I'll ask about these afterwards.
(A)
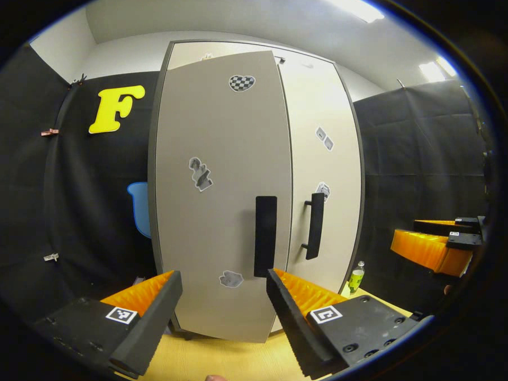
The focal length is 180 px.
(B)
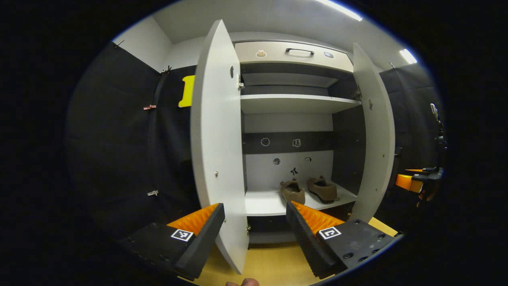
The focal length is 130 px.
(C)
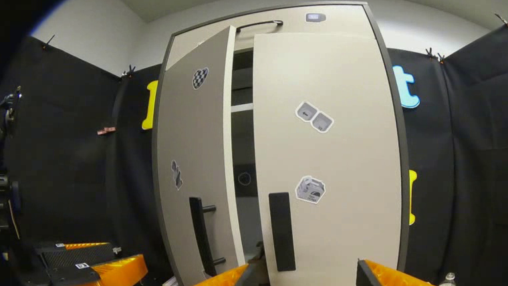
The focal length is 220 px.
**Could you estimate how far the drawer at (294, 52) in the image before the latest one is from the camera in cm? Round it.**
roughly 42 cm

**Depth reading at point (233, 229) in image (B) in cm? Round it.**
roughly 22 cm

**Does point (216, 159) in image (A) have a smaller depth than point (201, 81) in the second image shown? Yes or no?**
no

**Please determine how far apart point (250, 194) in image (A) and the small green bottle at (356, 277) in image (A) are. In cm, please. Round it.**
roughly 80 cm

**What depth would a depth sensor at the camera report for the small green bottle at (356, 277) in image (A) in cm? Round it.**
roughly 69 cm

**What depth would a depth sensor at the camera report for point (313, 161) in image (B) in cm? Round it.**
roughly 65 cm

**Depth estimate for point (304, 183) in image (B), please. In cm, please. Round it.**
roughly 65 cm

